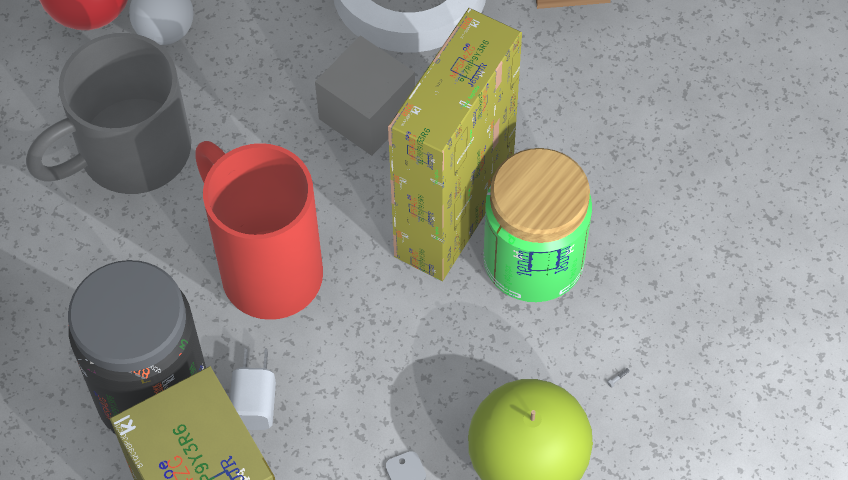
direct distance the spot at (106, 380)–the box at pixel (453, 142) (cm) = 24
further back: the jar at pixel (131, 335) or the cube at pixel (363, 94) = cube
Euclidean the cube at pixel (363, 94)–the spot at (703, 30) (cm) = 25
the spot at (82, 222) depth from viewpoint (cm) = 125
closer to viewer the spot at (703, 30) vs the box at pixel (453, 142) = box at pixel (453, 142)
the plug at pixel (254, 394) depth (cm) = 117
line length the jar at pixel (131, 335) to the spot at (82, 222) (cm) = 20
